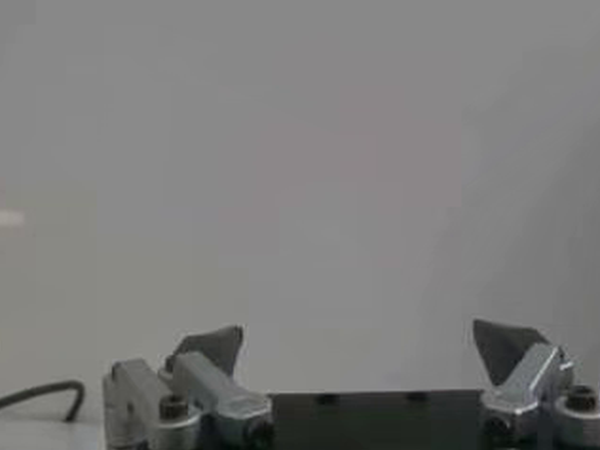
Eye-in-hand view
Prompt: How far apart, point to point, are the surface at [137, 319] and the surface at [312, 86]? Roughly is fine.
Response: Approximately 0.27 m.

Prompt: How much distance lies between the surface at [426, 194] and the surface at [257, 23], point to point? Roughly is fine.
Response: Best guess: 0.23 m.

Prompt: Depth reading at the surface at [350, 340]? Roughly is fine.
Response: Roughly 0.60 m from the viewpoint.

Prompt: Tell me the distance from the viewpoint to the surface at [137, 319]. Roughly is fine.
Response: Roughly 0.58 m.

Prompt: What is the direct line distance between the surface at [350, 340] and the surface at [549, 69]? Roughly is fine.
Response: 0.33 m or so.

